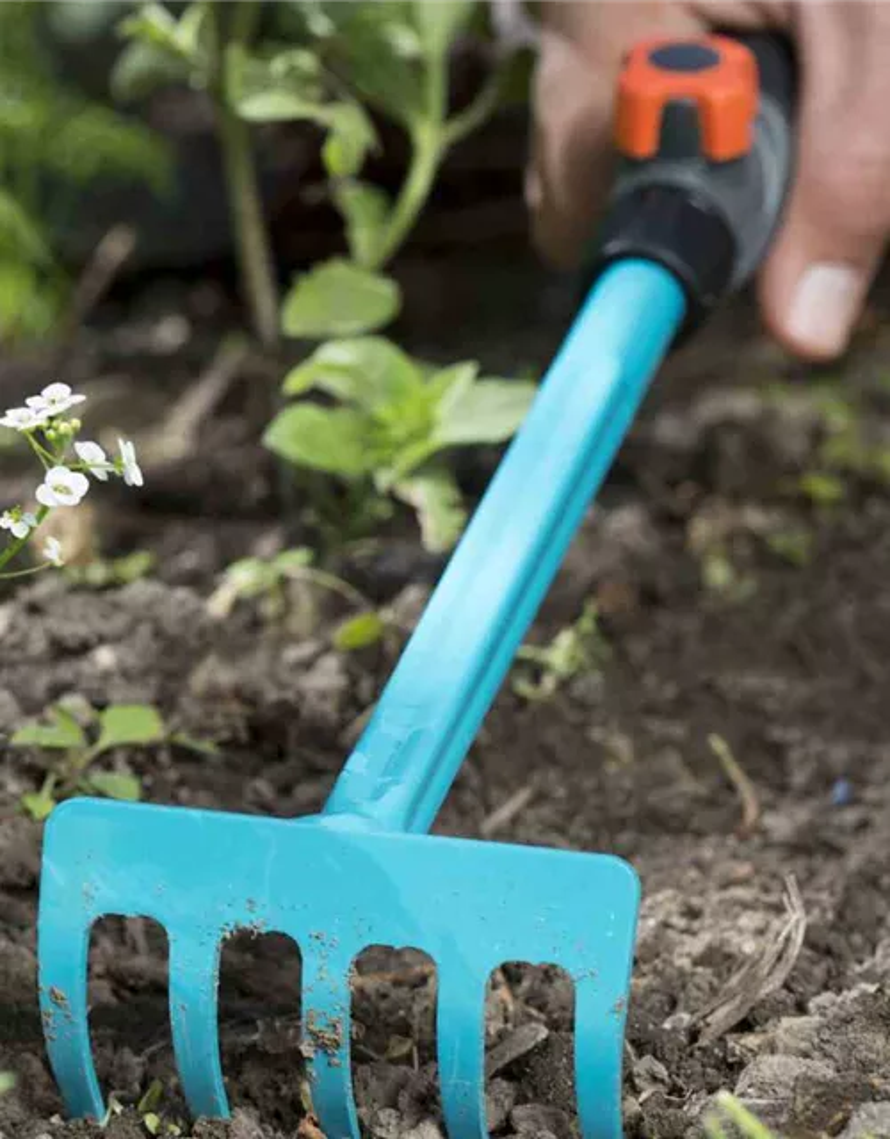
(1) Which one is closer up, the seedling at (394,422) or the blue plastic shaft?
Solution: the blue plastic shaft
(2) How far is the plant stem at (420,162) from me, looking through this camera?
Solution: ~582 millimeters
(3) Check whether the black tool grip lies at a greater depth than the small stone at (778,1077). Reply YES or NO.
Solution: YES
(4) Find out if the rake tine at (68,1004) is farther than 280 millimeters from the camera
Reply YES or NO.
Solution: YES
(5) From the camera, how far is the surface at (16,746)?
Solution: ~487 millimeters
